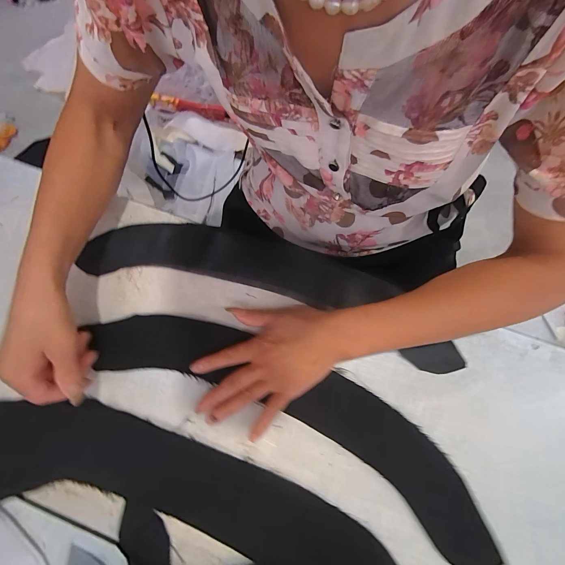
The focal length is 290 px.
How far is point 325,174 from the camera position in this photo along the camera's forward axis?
0.291 m

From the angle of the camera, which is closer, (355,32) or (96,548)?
(355,32)

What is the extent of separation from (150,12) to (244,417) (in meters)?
0.361

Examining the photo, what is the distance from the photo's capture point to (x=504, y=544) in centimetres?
28.3

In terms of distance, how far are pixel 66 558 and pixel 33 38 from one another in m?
1.391

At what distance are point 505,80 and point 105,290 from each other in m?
0.403

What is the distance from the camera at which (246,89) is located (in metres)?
0.237

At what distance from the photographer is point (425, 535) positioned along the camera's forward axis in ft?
0.934

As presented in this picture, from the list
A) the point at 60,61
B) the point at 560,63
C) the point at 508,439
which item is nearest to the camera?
the point at 560,63

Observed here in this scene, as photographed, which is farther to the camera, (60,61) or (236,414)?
(60,61)

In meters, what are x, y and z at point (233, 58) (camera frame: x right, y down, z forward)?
(-0.037, -0.167, 0.220)

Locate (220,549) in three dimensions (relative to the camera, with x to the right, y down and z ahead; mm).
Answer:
(-61, 263, 291)

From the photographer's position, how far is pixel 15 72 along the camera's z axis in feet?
3.012

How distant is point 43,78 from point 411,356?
1.299 meters

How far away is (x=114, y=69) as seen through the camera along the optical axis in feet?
0.838

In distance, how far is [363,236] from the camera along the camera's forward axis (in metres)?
0.391

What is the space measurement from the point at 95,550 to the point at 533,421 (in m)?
0.462

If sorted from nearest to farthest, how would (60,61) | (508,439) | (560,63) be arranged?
1. (560,63)
2. (508,439)
3. (60,61)

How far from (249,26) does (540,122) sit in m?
0.199

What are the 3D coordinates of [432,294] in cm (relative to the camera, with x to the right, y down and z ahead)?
(13.7, 1.1, 26.9)

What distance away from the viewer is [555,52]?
147 mm

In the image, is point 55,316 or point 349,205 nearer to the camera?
point 55,316

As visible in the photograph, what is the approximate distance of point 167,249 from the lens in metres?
0.353
